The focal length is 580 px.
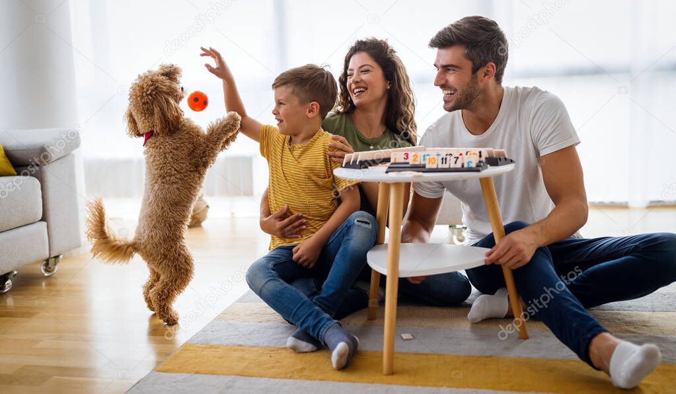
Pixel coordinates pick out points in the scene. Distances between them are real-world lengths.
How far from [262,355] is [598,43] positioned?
114 inches

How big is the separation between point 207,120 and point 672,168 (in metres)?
2.83

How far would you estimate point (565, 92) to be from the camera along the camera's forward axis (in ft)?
11.3

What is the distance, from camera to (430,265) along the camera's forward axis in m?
1.28

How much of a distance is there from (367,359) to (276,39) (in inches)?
106

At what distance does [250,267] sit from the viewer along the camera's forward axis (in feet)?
5.17

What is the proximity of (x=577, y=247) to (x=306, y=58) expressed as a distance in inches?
95.0

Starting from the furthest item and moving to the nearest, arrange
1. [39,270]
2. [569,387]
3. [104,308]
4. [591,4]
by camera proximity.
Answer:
[591,4], [39,270], [104,308], [569,387]

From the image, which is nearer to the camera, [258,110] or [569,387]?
[569,387]

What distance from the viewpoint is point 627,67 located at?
3.40m

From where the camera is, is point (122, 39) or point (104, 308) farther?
point (122, 39)

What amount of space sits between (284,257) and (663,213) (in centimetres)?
257

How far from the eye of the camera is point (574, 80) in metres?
3.44

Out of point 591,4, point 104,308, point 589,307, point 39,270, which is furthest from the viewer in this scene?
point 591,4

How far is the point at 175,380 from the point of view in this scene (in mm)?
1298

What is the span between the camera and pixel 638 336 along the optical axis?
1.45 meters

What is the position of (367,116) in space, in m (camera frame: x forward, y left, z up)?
(1.87, -0.09, 0.26)

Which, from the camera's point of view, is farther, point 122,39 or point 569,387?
point 122,39

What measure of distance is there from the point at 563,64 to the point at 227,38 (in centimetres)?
205

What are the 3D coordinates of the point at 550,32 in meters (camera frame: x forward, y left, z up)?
(3.42, -1.26, 0.97)

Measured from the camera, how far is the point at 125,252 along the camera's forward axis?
1.67 m

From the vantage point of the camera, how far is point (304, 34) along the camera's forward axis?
358 cm

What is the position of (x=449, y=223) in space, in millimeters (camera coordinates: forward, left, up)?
(2764, -533, -128)
